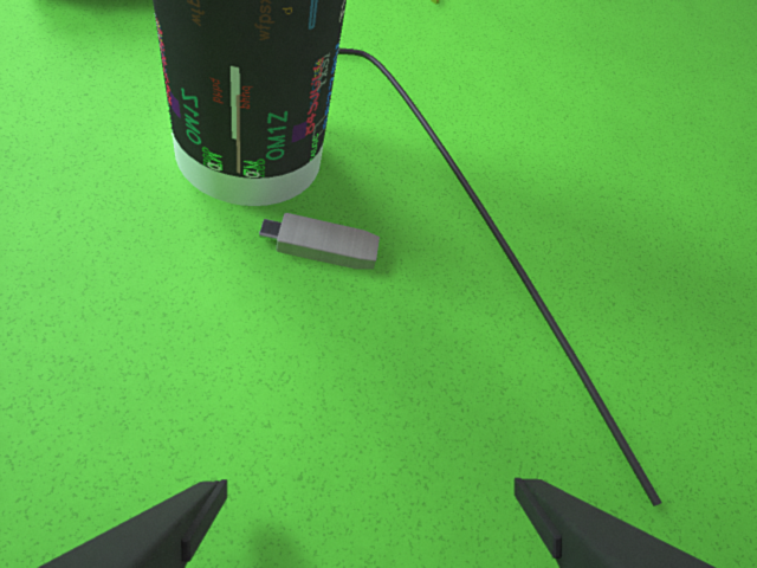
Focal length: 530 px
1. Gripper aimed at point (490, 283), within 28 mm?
nope
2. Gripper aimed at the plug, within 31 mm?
nope
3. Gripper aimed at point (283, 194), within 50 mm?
nope
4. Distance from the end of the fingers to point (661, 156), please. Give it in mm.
around 237 mm
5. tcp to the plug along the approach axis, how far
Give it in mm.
around 59 mm
